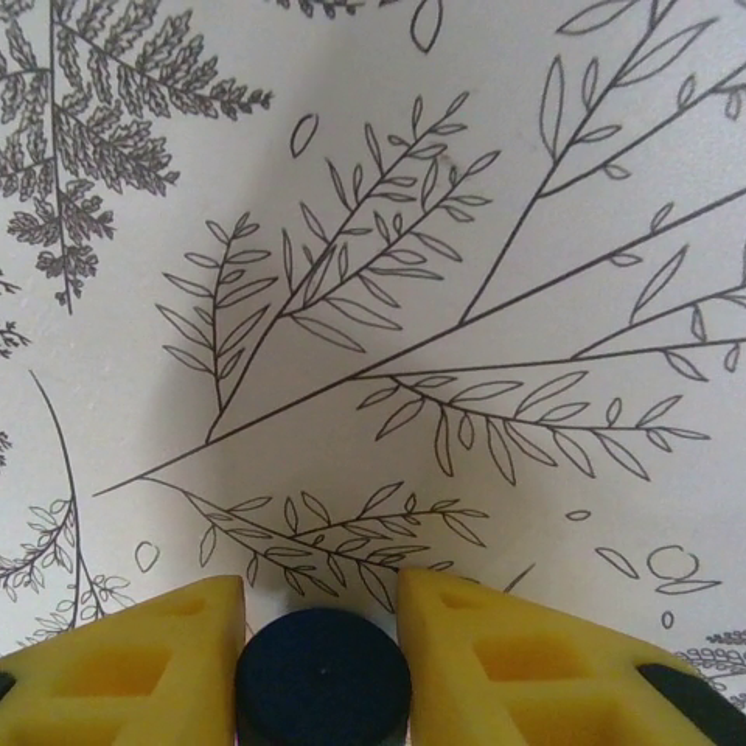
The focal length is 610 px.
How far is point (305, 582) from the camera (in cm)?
9.5
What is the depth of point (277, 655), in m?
0.09
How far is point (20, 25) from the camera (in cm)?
7.0
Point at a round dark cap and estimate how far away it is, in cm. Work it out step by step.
Location: (322, 679)
Endpoints: (235, 676), (409, 676)
Size in the image = 409 − 235 = 174 px
Physical size ≈ 2.4 cm
Depth = focal length × physical size ÷ size in the image = 610 × 2.4 ÷ 174 = 8.4 cm
